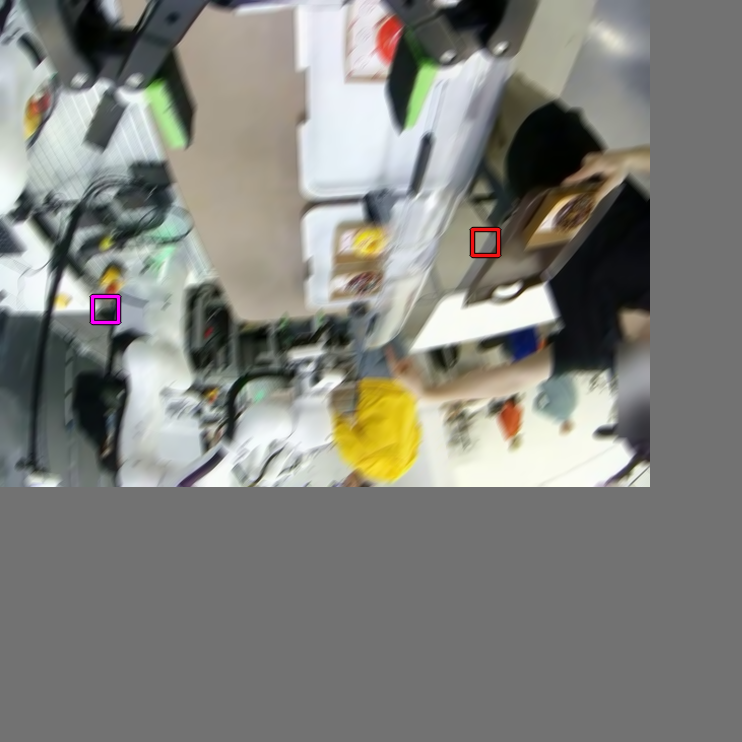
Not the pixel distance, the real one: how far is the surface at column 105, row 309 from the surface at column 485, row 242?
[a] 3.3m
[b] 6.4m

[a]

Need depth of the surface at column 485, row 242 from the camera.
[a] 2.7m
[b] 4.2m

[a]

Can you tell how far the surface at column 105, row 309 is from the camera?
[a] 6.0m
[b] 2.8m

[b]

